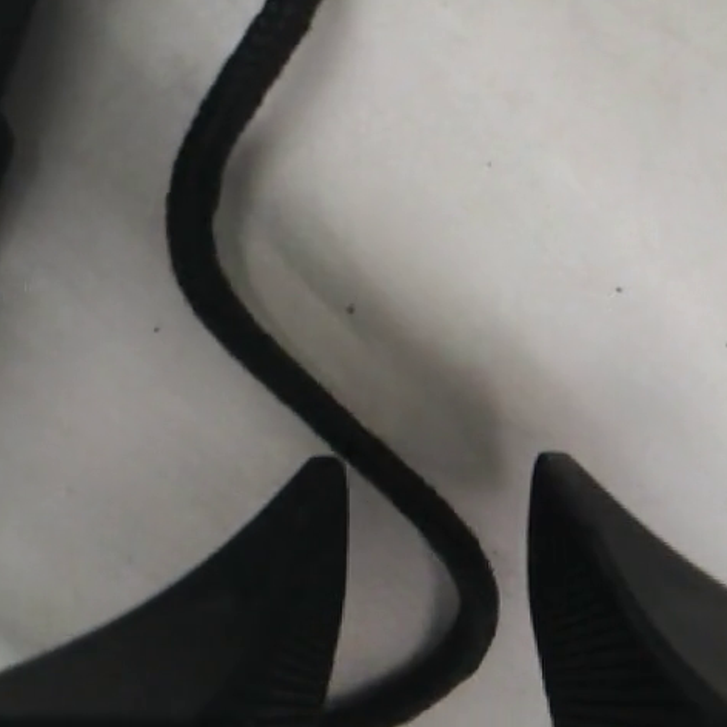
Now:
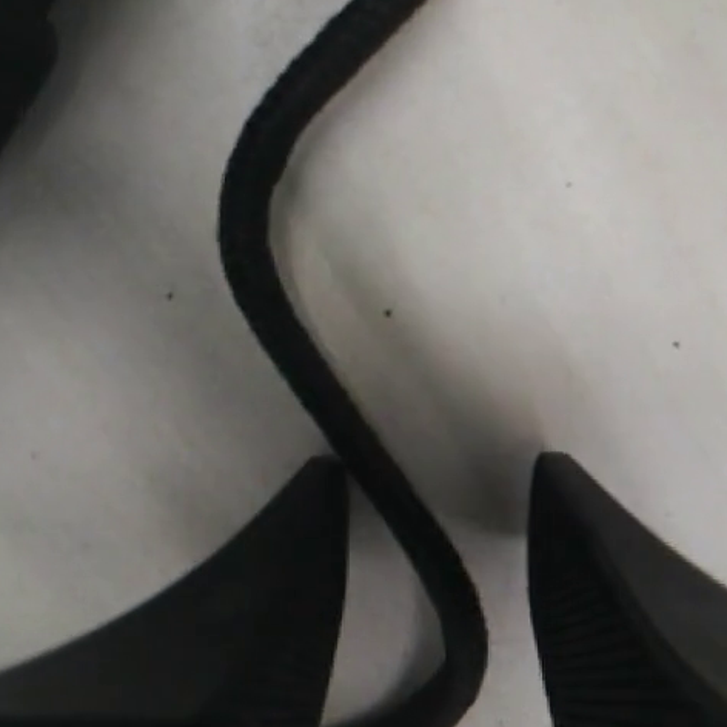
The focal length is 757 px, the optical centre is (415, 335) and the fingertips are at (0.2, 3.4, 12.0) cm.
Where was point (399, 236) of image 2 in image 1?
[346, 235]
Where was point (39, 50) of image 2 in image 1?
out of view
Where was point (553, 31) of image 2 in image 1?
[447, 26]
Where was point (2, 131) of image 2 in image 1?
out of view
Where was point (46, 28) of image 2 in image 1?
[2, 124]
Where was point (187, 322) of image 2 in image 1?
[175, 349]
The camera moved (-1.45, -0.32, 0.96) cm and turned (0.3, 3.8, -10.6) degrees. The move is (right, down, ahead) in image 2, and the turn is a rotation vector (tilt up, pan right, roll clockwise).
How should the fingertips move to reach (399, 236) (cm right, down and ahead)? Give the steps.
In image 1: (346, 235)
Lens distortion: small
Corrected for the turn = (346, 235) rotated by (-0.3, -3.8, 10.6) degrees = (315, 223)
Parallax in x = 315 - 399 = -84 px
Pixels from centre = 315 - 415 = -100 px
Depth = (focal length · move right - pixels from centre · move ahead) / parallax = (757 · (-1.45) - (-100) · 0.96) / (-84) = (-1097.65 - (-96)) / (-84) = -1001.65 / (-84) = 11.9 cm
Right of the camera = (x - centre x) · depth / focal length = (399 - 415) · 11.9 / 757 = -0.3 cm
Down from the camera = (y - centre y) · depth / focal length = (236 - 335) · 11.9 / 757 = -1.6 cm
From the fingertips = (right, down, depth) - fingertips = (-0.3, -1.6, 11.9) - (0.2, 3.4, 12.0) = (-0.5, -5.0, -0.1) cm
Between the fingers? no
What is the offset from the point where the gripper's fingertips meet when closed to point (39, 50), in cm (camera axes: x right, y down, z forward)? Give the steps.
In image 1: out of view, so can't triangulate
Estimated depth ≈ 10.6 cm
Right of the camera = (x - centre x) · depth / focal length = (39 - 415) · 10.6 / 757 = -5.3 cm
Down from the camera = (y - centre y) · depth / focal length = (50 - 335) · 10.6 / 757 = -4.0 cm
From the fingertips = (right, down, depth) - fingertips = (-5.3, -4.0, 10.6) - (0.2, 3.4, 12.0) = (-5.5, -7.4, -1.4) cm
Between the fingers? no
